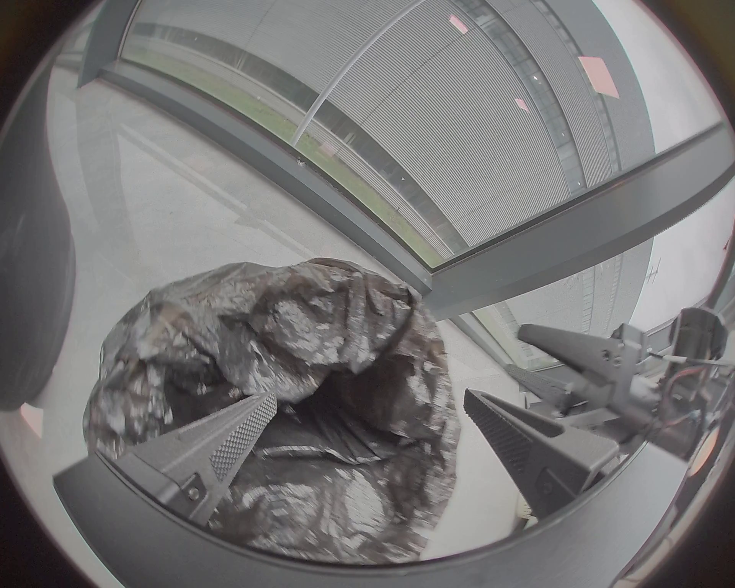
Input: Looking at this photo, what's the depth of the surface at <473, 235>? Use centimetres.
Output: 52.1
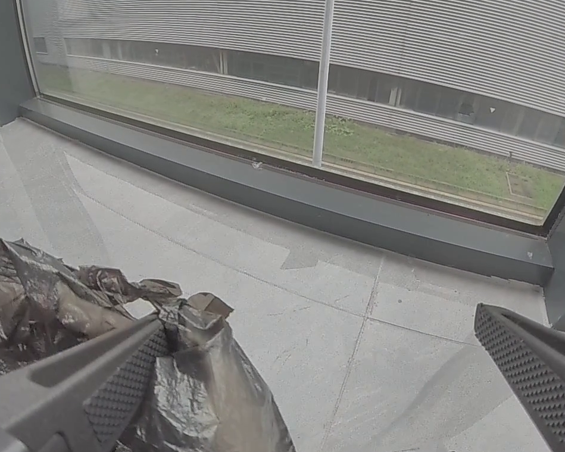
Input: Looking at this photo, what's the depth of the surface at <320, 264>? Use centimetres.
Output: 45.0
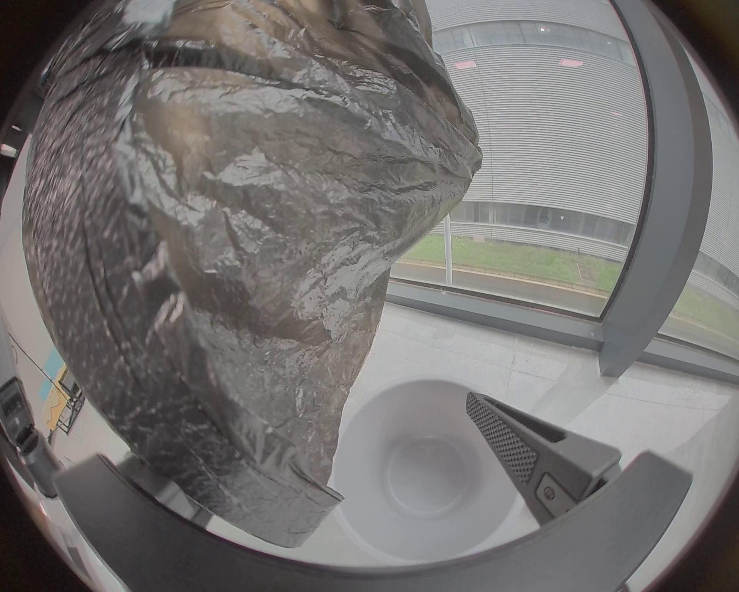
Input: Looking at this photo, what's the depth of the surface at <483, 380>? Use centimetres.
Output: 43.6
